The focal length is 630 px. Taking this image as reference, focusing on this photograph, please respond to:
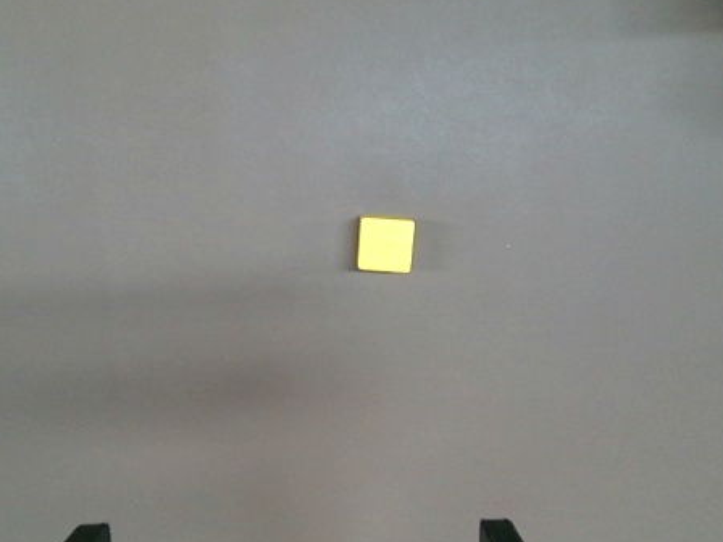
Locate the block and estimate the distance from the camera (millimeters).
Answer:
(386, 247), 595 millimeters

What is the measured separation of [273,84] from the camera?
0.612 m

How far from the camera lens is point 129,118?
61.2cm

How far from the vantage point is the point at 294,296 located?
0.643m

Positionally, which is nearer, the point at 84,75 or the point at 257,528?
the point at 84,75

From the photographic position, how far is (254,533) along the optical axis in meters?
0.680

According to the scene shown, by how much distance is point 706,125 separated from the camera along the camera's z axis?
0.629m

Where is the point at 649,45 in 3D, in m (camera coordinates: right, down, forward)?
(0.275, -0.215, 0.617)

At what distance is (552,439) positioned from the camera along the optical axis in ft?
2.209

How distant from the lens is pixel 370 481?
26.56 inches

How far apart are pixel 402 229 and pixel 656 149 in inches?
10.52

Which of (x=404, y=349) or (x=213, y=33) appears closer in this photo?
(x=213, y=33)

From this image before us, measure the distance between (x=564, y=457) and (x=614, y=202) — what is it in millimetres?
276

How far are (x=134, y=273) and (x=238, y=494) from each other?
26.6 cm

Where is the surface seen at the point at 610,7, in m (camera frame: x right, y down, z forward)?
(0.235, -0.249, 0.611)

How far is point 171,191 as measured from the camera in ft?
2.046

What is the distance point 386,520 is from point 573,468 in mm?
213
